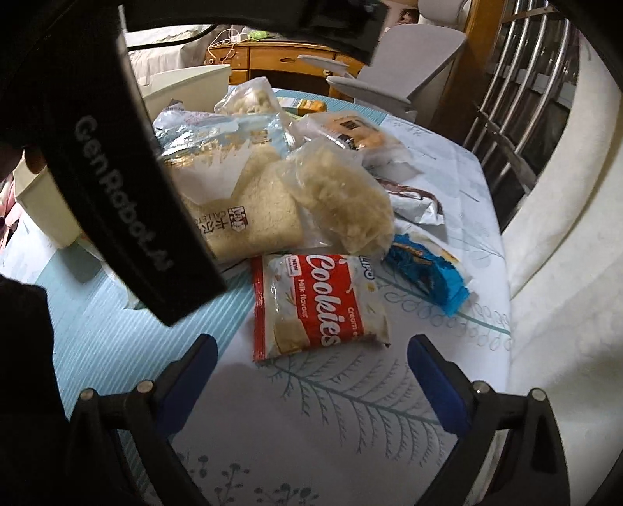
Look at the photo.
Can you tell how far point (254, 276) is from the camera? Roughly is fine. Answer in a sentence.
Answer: The camera is separated from point (254, 276) by 0.15 m.
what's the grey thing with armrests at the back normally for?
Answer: sitting on
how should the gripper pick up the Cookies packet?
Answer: gently, light squeeze so the contents don't crush
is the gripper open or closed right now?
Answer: It's open, with nothing between the jaws.
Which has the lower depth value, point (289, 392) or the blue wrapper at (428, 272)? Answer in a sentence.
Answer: For point (289, 392) versus the blue wrapper at (428, 272), closer to the camera is point (289, 392).
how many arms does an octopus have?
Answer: eight
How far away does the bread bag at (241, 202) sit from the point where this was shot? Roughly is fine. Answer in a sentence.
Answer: The range from the camera to the bread bag at (241, 202) is 0.15 m.
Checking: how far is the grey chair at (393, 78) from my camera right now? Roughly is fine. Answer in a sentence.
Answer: The photo places the grey chair at (393, 78) at a depth of 0.59 m.
